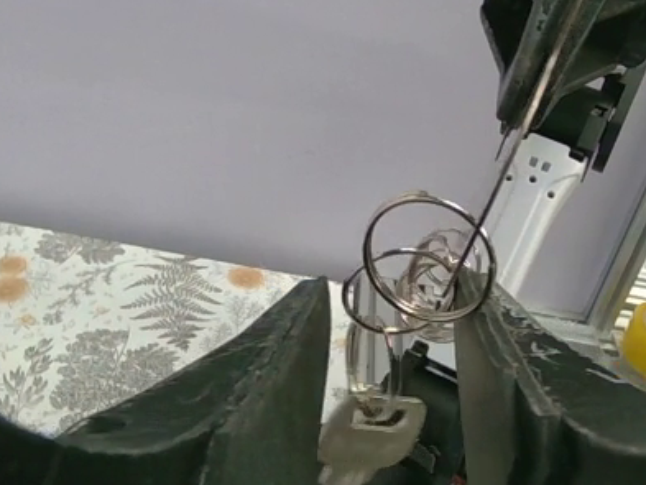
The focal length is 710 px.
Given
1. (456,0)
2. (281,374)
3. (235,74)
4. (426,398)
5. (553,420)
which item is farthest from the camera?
(235,74)

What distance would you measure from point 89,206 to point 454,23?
0.452 metres

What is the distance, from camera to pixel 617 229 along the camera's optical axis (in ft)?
2.563

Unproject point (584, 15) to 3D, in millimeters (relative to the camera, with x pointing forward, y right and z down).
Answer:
(177, 69, -60)

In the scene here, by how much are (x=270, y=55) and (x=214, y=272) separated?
0.248 metres

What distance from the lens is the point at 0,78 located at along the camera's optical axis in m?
0.756

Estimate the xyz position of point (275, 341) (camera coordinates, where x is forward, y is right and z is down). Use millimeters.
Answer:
(102, -6, 14)

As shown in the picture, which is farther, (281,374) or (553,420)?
(281,374)

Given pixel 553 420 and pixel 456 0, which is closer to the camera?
pixel 553 420

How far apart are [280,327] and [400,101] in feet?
2.146

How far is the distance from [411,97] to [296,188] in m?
0.165

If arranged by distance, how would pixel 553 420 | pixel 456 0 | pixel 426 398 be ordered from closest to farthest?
pixel 553 420 < pixel 426 398 < pixel 456 0

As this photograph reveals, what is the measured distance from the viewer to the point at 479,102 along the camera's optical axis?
28.69 inches

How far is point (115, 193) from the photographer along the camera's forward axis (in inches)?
32.08

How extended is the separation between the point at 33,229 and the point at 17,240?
0.026 metres

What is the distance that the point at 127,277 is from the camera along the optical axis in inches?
30.46

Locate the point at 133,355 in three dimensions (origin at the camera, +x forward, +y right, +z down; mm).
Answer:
(679, -171, 103)

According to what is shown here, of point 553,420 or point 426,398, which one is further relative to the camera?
point 426,398

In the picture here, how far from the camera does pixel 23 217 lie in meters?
0.840

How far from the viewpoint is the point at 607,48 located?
0.728 ft

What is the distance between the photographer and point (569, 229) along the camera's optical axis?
78.7 centimetres

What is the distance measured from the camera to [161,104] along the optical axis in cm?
75.7

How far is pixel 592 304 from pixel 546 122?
1.267 ft
